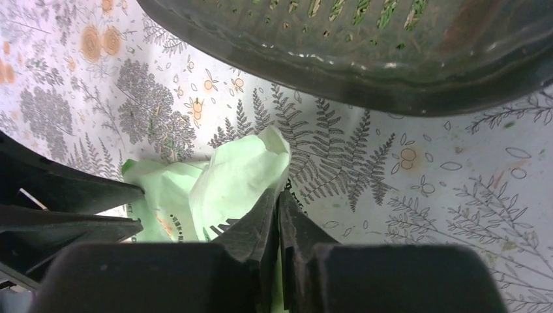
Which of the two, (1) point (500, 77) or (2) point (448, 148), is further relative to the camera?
(2) point (448, 148)

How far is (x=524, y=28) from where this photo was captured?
0.082 meters

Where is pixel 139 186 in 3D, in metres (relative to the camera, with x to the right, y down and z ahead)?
(-0.137, 0.026, 0.275)

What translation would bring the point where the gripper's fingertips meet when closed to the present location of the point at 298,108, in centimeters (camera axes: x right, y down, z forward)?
(1.5, -5.6, 6.0)

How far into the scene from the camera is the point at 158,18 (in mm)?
173

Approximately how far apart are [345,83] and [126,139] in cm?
28.5

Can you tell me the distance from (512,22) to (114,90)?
0.347 m

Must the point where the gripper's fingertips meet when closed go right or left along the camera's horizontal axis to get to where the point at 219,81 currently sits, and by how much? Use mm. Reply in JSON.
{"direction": "left", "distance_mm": 50}

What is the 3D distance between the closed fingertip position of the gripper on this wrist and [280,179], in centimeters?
1.2

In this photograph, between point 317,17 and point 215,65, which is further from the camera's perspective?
point 215,65

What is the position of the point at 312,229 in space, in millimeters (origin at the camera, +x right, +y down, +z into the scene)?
(11, 22, 90)

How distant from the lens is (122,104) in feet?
1.025

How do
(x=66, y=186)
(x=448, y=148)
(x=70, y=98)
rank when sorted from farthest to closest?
(x=70, y=98) > (x=66, y=186) > (x=448, y=148)

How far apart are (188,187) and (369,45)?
0.205m

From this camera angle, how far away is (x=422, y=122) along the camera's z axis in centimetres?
17.0

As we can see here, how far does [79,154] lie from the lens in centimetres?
37.7

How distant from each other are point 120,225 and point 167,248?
0.755 feet

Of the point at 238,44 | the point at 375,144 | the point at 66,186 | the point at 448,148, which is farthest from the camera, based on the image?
the point at 66,186

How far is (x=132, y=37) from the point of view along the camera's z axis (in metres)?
0.285

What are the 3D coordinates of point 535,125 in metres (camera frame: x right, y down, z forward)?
(0.133, -0.018, 0.145)

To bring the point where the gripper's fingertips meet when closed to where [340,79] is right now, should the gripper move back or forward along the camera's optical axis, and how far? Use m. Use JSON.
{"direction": "back", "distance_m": 0.031}

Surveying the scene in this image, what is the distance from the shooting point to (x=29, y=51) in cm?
39.7

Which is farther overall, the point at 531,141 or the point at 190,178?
the point at 190,178

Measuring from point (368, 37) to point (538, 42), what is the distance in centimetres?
5.1

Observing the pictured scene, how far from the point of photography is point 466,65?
0.092m

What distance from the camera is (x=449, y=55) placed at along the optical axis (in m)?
0.092
